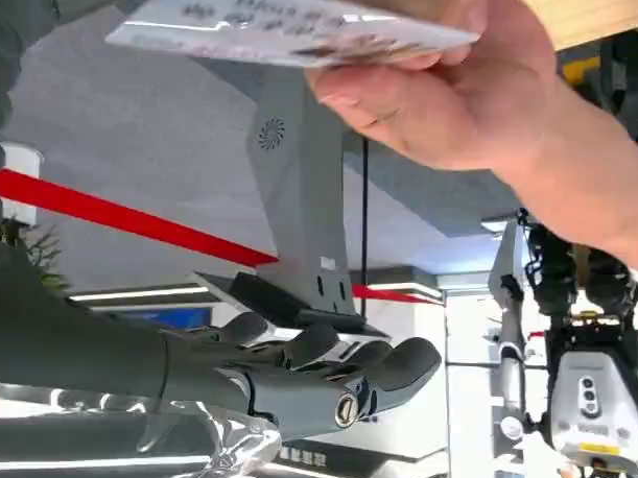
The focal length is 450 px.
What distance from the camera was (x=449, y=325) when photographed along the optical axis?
585.9 centimetres

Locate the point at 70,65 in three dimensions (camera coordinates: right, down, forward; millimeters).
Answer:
(-1011, -707, 1793)

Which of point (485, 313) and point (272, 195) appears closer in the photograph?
point (272, 195)

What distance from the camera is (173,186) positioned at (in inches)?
123.58

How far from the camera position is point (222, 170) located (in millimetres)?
2844

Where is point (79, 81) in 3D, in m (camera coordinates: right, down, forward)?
(-1.036, -0.680, 1.912)

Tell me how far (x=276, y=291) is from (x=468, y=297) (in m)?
5.165

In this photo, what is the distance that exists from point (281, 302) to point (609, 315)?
1.391 metres

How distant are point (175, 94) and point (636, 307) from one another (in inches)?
80.01

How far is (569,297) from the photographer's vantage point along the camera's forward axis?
1754mm

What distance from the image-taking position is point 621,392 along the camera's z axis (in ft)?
5.182

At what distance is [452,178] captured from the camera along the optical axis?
288.3cm

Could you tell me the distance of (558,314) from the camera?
176.1cm

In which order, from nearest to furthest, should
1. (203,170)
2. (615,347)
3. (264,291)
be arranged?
(264,291)
(615,347)
(203,170)

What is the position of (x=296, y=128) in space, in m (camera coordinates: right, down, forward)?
(-0.061, -0.285, 1.175)

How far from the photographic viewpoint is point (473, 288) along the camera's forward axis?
18.933ft

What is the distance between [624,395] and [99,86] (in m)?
2.380

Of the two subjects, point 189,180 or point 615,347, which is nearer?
point 615,347

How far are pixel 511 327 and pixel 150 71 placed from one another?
183.7cm

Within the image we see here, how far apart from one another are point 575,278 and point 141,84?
1965 millimetres

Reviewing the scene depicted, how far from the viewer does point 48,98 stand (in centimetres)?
204.0

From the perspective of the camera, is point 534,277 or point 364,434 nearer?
point 534,277

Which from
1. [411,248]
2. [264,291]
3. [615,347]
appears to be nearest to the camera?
[264,291]
